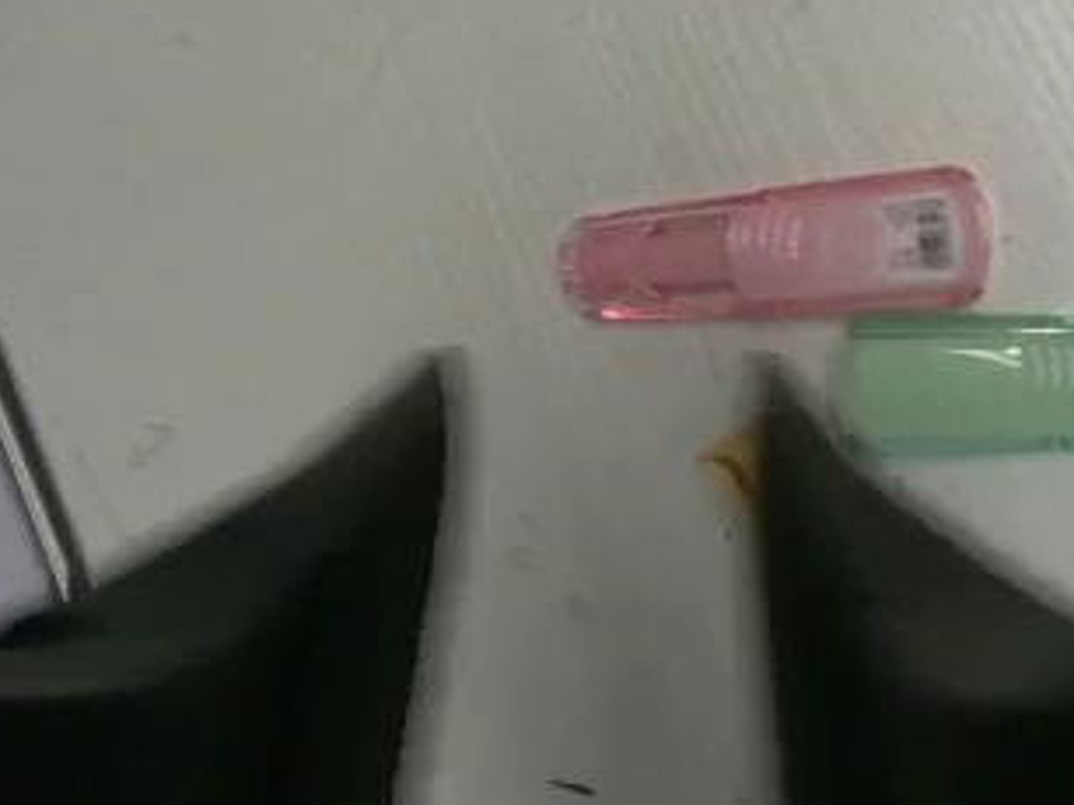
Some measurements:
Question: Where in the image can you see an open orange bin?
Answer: No open orange bin in this image

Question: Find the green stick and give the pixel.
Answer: (x=1072, y=383)

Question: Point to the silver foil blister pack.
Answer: Can't see any silver foil blister pack

